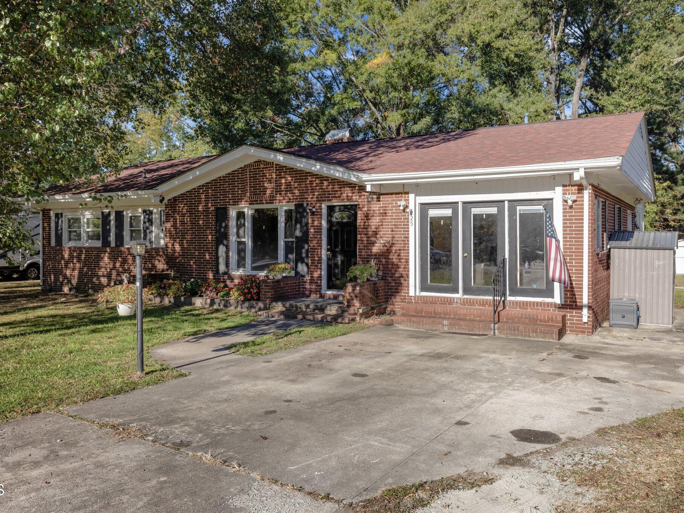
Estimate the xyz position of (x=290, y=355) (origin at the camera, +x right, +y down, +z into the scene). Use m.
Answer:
(-0.82, 1.57, 8.20)

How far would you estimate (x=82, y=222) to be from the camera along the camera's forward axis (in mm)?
17503

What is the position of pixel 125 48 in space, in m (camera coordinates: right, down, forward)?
(-4.33, -4.17, 10.40)

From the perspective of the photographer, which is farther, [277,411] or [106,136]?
[106,136]

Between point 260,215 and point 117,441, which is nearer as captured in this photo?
point 117,441

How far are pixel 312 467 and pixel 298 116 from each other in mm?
25887

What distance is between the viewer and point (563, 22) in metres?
28.7

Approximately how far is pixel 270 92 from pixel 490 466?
77.0 ft

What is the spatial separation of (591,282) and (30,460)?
9124 mm

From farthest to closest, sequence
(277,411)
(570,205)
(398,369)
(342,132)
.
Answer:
(342,132) → (570,205) → (398,369) → (277,411)

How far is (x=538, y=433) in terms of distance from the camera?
477 centimetres

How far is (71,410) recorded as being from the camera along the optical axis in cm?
561

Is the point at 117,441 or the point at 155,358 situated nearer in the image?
the point at 117,441

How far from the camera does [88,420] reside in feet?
17.3

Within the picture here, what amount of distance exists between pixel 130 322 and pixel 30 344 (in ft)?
7.30

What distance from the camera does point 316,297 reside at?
12.9m

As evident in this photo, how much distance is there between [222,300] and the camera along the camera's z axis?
12943 millimetres

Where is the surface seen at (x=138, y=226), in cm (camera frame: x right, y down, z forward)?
(-636, -94, 1620)

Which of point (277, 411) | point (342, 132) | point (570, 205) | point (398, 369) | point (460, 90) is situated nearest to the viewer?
point (277, 411)

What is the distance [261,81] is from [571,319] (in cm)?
1405

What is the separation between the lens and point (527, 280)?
10236 mm

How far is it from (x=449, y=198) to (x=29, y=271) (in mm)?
21048

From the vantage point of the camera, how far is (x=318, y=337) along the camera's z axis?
9515 millimetres
